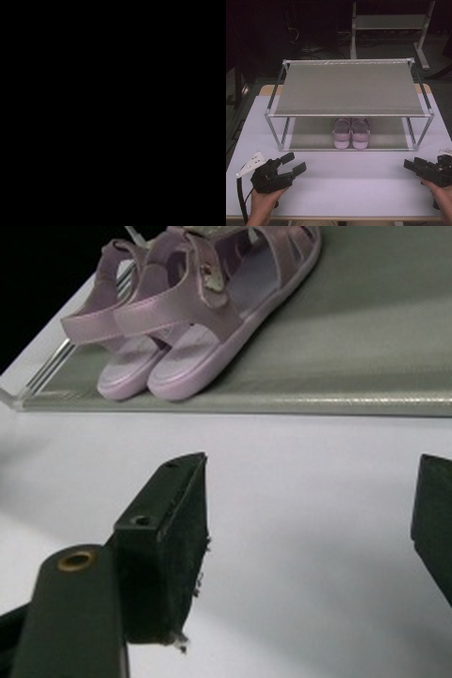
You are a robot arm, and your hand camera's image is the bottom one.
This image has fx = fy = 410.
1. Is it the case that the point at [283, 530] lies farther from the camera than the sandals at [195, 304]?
No
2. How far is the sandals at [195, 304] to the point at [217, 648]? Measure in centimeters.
16.7 cm
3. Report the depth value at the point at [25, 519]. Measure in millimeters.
308 mm
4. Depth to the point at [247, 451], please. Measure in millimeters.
207 mm
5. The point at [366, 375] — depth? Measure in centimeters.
18.5 cm
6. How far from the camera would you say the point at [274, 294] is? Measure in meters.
0.258 m
